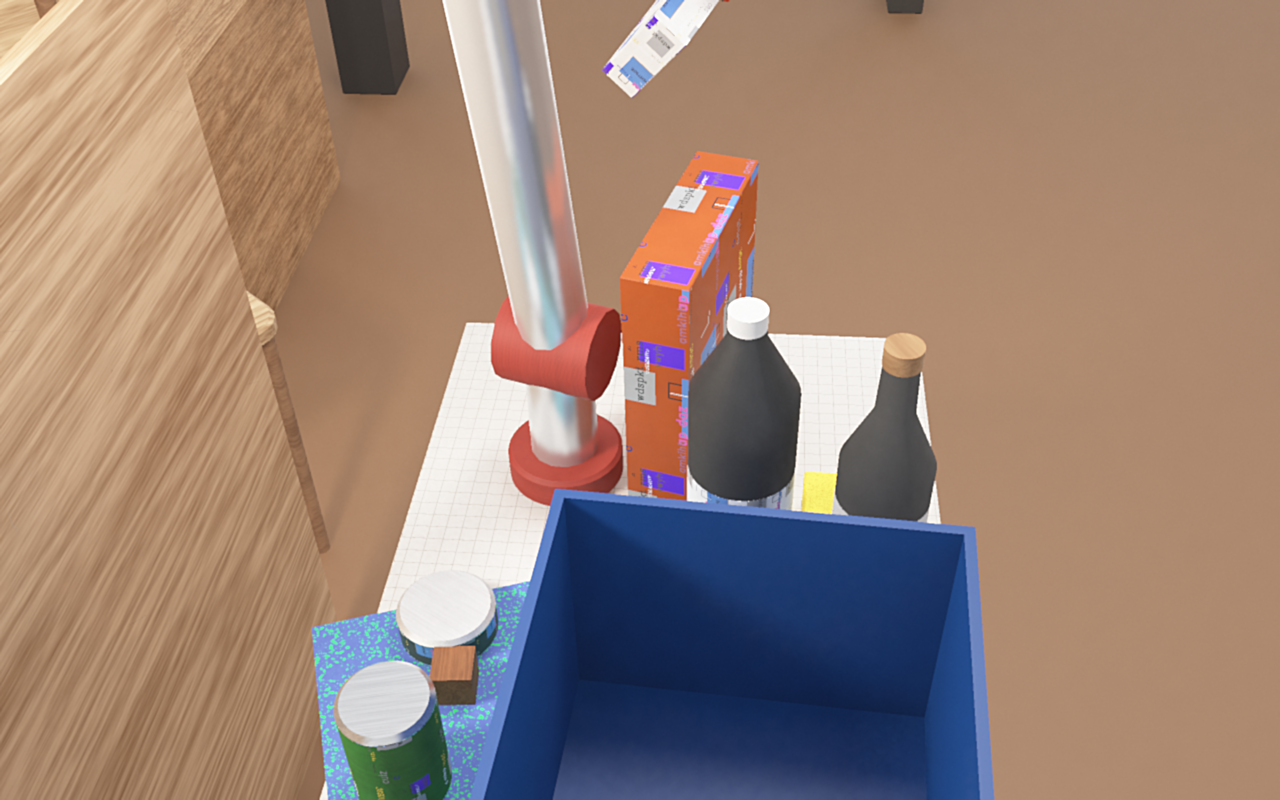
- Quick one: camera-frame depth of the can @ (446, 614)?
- The camera is 107.7 cm from the can @ (446, 614).
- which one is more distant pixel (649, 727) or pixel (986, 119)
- It would be pixel (986, 119).
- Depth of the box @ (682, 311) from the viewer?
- 101.9 cm, roughly.
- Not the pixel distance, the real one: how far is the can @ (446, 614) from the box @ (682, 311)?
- 32.6 cm
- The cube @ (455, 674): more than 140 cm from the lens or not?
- no
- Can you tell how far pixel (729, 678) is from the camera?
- 103.1 cm from the camera.
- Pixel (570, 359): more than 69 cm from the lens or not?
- yes
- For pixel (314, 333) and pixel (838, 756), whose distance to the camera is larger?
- Pixel (314, 333) is further away.
